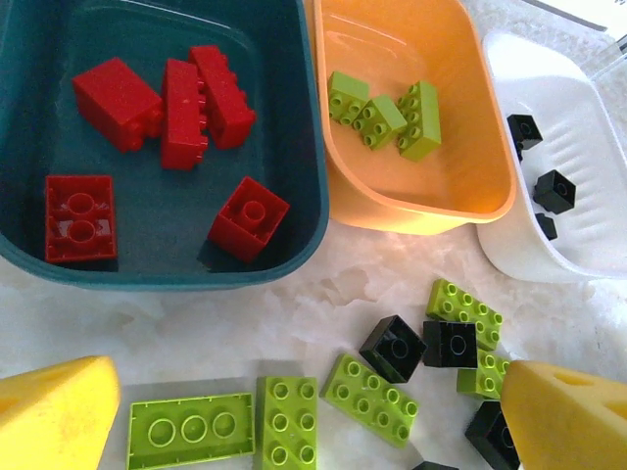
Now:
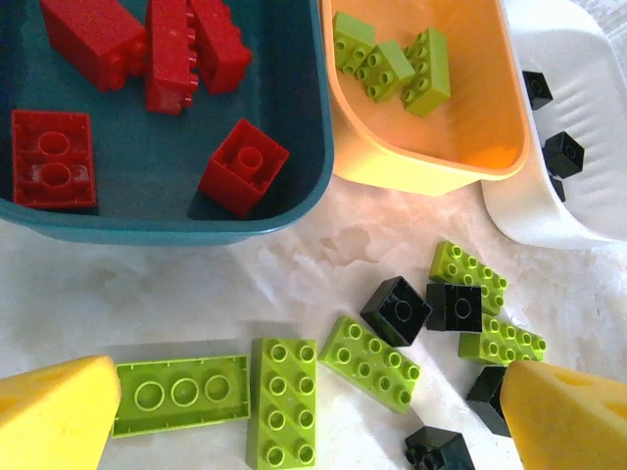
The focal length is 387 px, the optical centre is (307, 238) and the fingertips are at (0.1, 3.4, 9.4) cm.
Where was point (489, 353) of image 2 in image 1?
[485, 389]
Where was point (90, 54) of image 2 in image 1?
[113, 122]
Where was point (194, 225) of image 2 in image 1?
[203, 277]
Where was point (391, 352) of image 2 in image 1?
[389, 388]
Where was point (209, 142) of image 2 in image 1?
[217, 194]
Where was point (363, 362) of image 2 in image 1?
[362, 399]
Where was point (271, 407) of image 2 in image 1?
[274, 443]
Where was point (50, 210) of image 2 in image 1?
[76, 266]
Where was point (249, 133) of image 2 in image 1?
[253, 189]
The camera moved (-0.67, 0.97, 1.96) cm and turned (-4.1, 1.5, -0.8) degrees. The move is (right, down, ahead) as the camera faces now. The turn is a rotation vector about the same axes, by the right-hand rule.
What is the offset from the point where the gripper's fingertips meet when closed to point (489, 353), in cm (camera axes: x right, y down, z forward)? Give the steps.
Same point in image 1: (485, 389)
Lens distortion: small
Without the rotation = (485, 389) rotated by (4.1, -1.5, 0.8) degrees = (467, 359)
Shift in x = 467 - 489 = -22 px
Pixels from centre = 467 - 307 = 160 px
Depth = (focal length * move right - pixels from centre * move ahead) / shift = (387 * (-0.67) - 160 * 1.96) / (-22) = (-259.29 - 313.6) / (-22) = -572.89 / (-22) = 26.0 cm
Right of the camera: about 12.4 cm
Down from the camera: about 7.9 cm
Offset = (right, down, depth) - fingertips = (12.4, 7.9, 26.0) - (0.1, 3.4, 9.4) = (12.3, 4.5, 16.6) cm
Would the fingertips close on that exact spot? no
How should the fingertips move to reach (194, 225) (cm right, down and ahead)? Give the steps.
Same point in image 1: (203, 277)
Lens distortion: small
Without the rotation = (203, 277) rotated by (4.1, -1.5, 0.8) degrees = (192, 248)
Shift in y = 248 - 225 = 23 px
Pixels from centre = 248 - 238 = 10 px
Depth = (focal length * move down - pixels from centre * move ahead) / shift = (387 * 0.97 - 10 * 1.96) / 23 = (375.39 - 19.6) / 23 = 355.79 / 23 = 15.5 cm
Right of the camera = (x - centre x) * depth / focal length = (194 - 307) * 15.5 / 387 = -4.5 cm
Down from the camera = (y - centre y) * depth / focal length = (225 - 238) * 15.5 / 387 = -0.5 cm
Offset = (right, down, depth) - fingertips = (-4.5, -0.5, 15.5) - (0.1, 3.4, 9.4) = (-4.6, -3.9, 6.1) cm
Would the fingertips close on that exact spot? no
